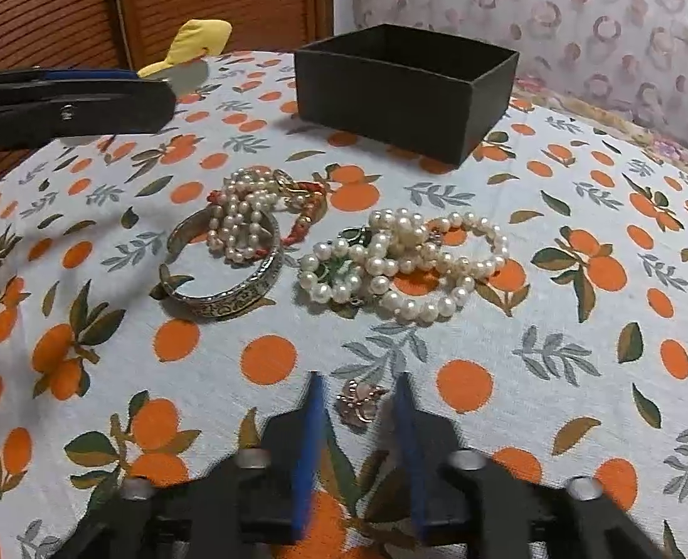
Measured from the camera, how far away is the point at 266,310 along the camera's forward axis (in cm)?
15.5

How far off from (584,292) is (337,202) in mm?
133

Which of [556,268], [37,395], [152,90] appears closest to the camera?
[152,90]

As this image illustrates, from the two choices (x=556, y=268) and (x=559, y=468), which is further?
(x=556, y=268)

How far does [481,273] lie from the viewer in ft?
0.511

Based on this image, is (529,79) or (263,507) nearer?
(263,507)

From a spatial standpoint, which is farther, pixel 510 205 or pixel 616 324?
pixel 510 205

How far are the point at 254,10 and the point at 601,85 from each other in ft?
5.416

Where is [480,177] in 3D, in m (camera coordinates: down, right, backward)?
(-0.062, 0.082, -0.218)

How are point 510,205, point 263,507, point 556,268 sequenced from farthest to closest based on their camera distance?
point 510,205
point 556,268
point 263,507

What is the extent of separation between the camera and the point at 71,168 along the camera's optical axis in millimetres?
258

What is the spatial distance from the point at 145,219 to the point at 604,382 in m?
0.243

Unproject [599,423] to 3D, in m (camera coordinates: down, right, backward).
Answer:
(0.053, 0.095, -0.114)

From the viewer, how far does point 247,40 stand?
0.975 meters

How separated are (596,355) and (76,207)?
1.021 feet

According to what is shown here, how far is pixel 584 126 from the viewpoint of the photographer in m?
0.287

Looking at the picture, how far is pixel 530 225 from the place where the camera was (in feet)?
0.616

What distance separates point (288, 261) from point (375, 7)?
2275mm

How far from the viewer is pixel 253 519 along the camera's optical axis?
0.201 feet

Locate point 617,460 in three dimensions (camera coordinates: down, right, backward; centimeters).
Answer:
(6.5, 9.9, -10.3)

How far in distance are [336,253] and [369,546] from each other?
110mm

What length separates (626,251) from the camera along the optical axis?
175mm

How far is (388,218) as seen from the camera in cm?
16.3
